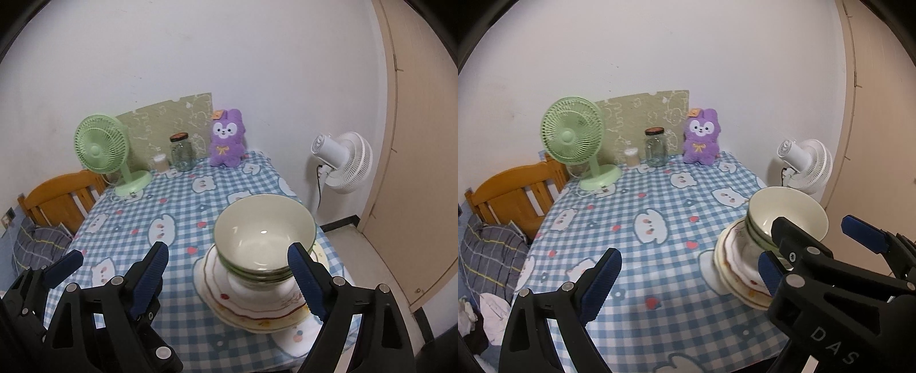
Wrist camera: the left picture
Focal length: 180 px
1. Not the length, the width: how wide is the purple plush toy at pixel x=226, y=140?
4.9 inches.
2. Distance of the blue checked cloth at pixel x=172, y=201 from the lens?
20.2 inches.
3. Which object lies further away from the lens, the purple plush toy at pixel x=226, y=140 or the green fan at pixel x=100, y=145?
The purple plush toy.
